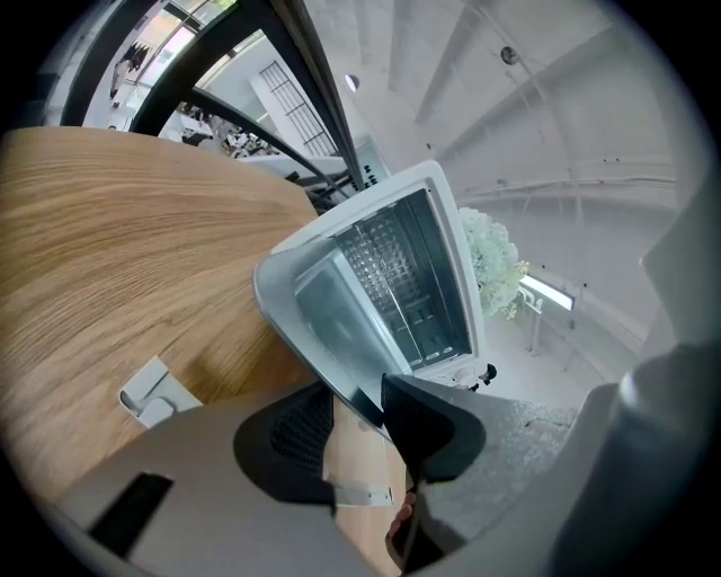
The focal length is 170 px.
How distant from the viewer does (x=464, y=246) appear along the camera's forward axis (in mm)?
200

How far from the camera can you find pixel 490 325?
323.4 centimetres

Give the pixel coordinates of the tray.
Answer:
(328, 303)

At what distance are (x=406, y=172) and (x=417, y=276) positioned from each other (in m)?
0.347

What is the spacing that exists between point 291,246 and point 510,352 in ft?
13.066

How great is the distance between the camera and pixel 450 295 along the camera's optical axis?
0.918 ft

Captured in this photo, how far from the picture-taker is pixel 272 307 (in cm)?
6.5

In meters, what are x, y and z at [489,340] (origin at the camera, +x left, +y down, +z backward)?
(-2.752, 1.067, -2.984)

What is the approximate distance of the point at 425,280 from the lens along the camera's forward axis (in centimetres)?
48.2

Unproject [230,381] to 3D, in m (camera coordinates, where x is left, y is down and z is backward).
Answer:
(0.116, 0.083, -0.123)

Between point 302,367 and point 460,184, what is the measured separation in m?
5.209

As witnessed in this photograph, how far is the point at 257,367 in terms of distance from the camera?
157 mm

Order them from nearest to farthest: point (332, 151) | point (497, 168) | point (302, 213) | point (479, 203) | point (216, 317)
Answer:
point (216, 317)
point (302, 213)
point (497, 168)
point (479, 203)
point (332, 151)

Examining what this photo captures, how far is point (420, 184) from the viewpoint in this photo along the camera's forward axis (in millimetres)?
178

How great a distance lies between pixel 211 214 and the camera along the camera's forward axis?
166 mm

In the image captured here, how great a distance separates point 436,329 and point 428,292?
0.465 ft

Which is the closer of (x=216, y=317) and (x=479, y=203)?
(x=216, y=317)

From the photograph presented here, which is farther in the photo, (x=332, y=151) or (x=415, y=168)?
(x=332, y=151)
